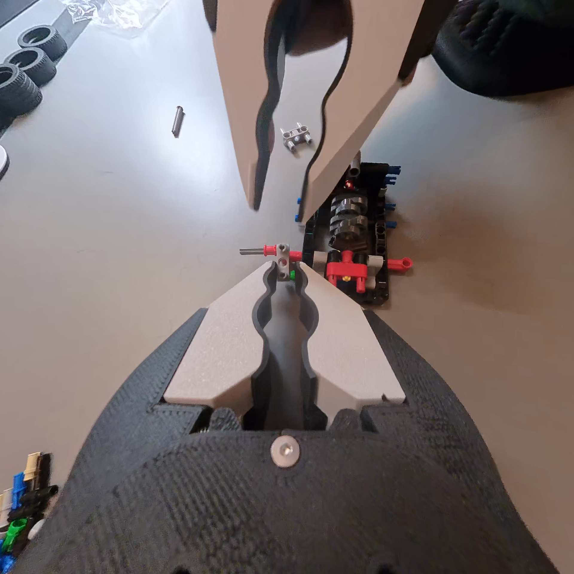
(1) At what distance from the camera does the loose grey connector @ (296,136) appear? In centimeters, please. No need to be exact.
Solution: Approximately 21 centimeters.
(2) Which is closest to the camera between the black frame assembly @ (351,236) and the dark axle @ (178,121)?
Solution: The black frame assembly is closer.
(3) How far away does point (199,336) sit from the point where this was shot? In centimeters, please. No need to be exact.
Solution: 8 centimeters, roughly.
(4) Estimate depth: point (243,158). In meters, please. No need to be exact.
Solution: Close to 0.11 meters.
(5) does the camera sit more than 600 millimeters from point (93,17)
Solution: nope
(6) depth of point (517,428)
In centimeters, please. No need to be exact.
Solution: It's 13 centimeters away.
